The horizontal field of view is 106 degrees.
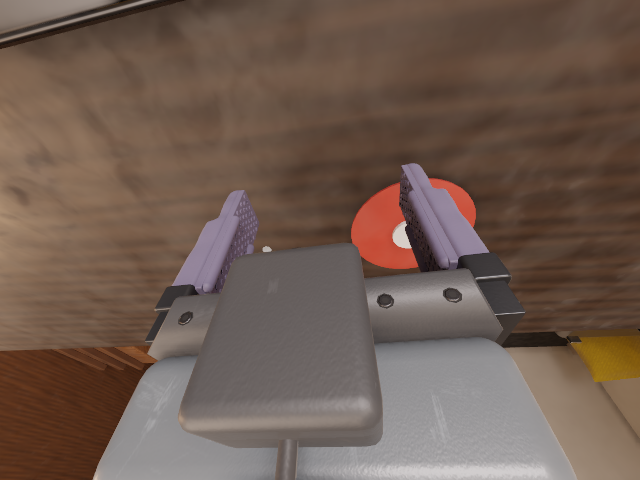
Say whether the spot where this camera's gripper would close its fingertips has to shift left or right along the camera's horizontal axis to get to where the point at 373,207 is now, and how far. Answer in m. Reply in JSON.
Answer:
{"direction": "right", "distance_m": 0.041}

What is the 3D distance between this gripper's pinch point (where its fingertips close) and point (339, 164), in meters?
0.036

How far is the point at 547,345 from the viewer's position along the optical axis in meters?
2.198

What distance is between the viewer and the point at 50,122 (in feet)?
0.535

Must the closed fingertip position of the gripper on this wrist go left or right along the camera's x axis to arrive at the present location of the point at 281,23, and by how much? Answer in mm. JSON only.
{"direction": "left", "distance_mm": 22}

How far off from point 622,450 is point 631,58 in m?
2.942

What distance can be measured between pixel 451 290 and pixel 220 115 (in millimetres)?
163

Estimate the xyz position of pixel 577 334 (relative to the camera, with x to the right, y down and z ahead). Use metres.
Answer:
(1.629, 0.598, 1.537)

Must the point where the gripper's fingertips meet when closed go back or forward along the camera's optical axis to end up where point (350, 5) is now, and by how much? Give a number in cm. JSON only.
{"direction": "back", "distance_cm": 3.8}

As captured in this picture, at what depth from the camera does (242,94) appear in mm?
147

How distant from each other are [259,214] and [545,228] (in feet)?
0.813

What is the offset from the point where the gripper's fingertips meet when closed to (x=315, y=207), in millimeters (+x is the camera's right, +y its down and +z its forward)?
(-6, 0, 48)

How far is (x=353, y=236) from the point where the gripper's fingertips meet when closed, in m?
0.075

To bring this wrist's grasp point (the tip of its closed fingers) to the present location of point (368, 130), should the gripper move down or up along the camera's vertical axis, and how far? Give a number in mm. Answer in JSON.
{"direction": "up", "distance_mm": 44}

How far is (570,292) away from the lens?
10.73 inches

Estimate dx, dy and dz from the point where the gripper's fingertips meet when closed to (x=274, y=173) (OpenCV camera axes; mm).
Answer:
(-37, -22, 27)

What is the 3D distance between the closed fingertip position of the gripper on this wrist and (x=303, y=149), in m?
0.040

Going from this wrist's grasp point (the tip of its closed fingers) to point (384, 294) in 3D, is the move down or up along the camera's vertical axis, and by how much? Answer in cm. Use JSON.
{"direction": "down", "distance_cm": 4.3}

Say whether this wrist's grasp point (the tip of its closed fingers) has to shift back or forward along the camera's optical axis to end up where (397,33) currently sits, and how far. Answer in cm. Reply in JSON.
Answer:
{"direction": "back", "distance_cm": 3.1}

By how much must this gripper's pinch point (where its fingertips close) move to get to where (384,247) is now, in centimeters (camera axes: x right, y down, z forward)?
(5.8, 3.5, 7.1)
